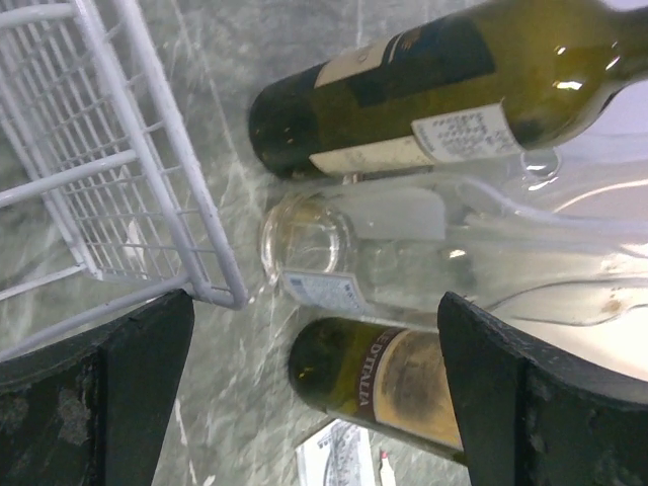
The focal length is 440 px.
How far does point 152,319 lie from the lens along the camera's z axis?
0.383ft

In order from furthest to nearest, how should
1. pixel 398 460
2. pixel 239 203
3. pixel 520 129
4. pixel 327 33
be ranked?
pixel 398 460, pixel 327 33, pixel 239 203, pixel 520 129

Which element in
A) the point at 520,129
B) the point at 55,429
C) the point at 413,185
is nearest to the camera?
the point at 55,429

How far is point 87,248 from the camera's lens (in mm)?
232

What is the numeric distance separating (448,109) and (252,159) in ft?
0.50

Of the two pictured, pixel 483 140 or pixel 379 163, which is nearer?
pixel 483 140

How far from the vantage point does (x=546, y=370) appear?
80 millimetres

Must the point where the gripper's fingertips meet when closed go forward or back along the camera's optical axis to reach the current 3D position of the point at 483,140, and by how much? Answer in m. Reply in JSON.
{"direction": "forward", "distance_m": 0.054}

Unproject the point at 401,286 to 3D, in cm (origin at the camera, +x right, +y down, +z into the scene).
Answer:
(5.2, 2.9, 29.4)

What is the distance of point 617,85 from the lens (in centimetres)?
17.8

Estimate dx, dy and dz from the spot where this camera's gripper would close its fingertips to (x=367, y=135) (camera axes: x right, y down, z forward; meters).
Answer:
(0.027, -0.077, 0.089)

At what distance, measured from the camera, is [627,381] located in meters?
0.08

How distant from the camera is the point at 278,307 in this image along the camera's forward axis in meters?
0.33

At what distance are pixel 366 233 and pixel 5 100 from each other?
0.21 meters

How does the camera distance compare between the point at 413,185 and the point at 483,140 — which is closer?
the point at 483,140

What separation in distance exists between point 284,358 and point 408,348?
0.347 ft

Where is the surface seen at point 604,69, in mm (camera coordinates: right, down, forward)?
(114, -70, 173)

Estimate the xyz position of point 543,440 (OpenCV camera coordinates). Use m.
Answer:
(0.038, 0.034, 0.074)

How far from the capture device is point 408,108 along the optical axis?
21.5cm

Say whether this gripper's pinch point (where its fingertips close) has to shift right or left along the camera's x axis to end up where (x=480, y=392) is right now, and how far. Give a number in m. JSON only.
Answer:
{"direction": "right", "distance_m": 0.041}

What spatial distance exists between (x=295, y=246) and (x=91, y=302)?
12.6cm

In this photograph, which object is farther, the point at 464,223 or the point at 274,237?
the point at 274,237

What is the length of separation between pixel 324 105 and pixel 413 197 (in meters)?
0.08

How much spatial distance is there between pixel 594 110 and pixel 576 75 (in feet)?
0.07

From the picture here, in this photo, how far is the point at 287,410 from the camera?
1.094ft

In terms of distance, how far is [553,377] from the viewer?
0.08m

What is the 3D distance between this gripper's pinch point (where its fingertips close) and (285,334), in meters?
0.19
